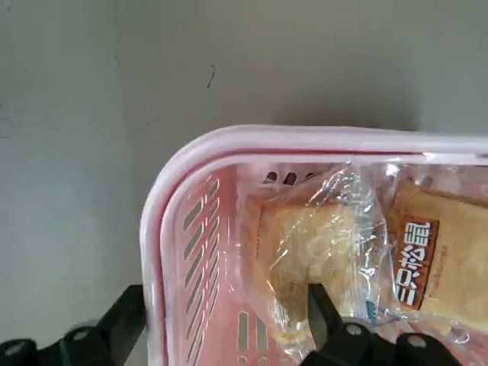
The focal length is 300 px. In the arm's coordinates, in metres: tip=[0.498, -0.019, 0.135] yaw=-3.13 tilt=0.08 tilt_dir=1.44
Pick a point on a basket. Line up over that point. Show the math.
Basket: at (202, 322)
Spot straight below the gripper: (237, 217)
Gap right in the image ≈ -0.025 m
Gap up in the image ≈ -0.058 m
Image right, in the arm's axes = (cos(yaw), sin(yaw)) = (cos(-3.13), sin(-3.13)) = (-1.000, -0.012)
Image up, in the arm's axes = (-sin(yaw), cos(yaw)) = (0.012, -1.000)
Move = gap right × image right + gap up × image up = -0.025 × (-1.000, -0.012) + (-0.058) × (0.012, -1.000) = (0.024, 0.058) m
Goal = tip + move = (0.498, -0.019) + (0.024, 0.058) = (0.522, 0.039) m
Distance to move = √(0.024² + 0.058²) = 0.063 m
Lined up to begin with (within 0.02 m)? 0.063 ≥ 0.02, so no
